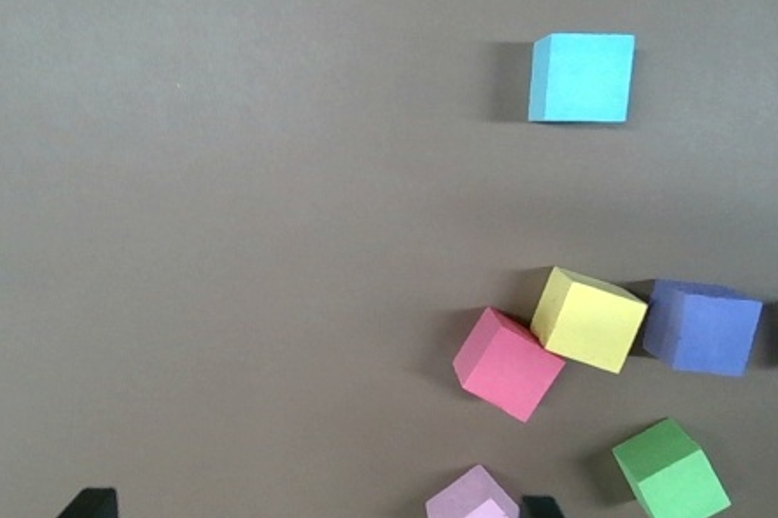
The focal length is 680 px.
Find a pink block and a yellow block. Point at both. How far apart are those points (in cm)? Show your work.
Pink block: at (503, 366), depth ~ 53.6 cm
Yellow block: at (589, 318), depth ~ 52.8 cm
Difference across the image ~ 7.5 cm
Depth difference = 53.6 - 52.8 = 0.8 cm
Straight-line distance = sqrt(difference across the image**2 + depth difference**2) = sqrt(7.5**2 + 0.8**2) = 7.5 cm
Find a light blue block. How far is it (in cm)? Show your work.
Location: (580, 71)
Edges: (533, 78), (631, 78)
Size in the image = 631 - 533 = 98 px
Real size ~ 7.0 cm
Distance = focal length * real size / size in the image = 680 * 7.0 / 98 = 48.6 cm
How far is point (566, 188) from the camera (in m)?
0.564
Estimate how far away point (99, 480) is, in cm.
62.7
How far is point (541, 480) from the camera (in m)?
0.620
